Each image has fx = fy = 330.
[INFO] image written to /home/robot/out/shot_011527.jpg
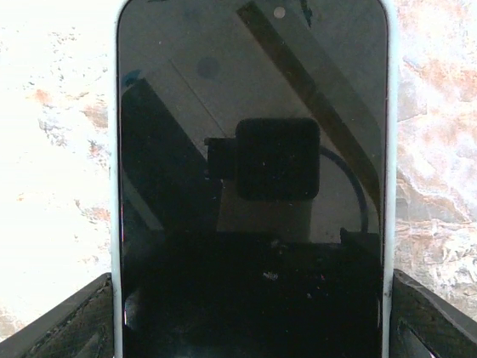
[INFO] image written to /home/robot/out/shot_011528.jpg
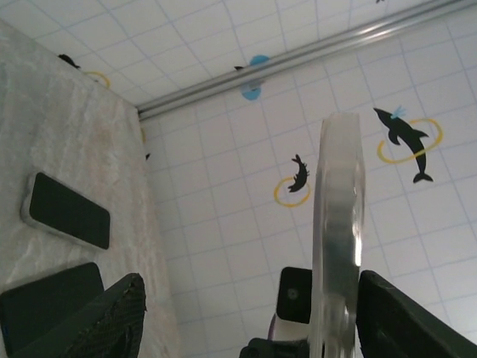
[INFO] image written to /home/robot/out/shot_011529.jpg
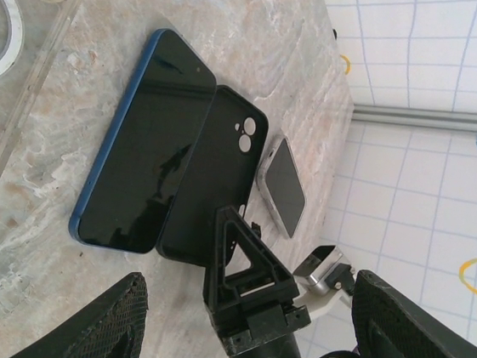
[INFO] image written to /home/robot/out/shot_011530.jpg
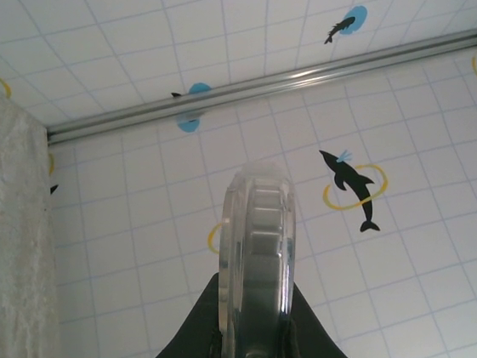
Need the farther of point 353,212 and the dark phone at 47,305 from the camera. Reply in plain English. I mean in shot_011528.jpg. the dark phone at 47,305
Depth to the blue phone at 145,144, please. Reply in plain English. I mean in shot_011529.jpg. The blue phone at 145,144 sits about 220 mm away.
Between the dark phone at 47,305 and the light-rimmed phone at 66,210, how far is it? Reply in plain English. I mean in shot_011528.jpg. I'd say 124 mm.
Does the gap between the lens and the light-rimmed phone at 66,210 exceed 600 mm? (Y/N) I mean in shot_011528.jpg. N
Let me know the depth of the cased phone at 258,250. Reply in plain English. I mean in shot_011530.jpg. Looks like 74 mm.
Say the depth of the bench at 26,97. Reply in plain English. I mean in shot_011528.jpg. The camera is 458 mm from the bench at 26,97.
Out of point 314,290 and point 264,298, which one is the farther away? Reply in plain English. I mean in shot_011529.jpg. That would be point 314,290.
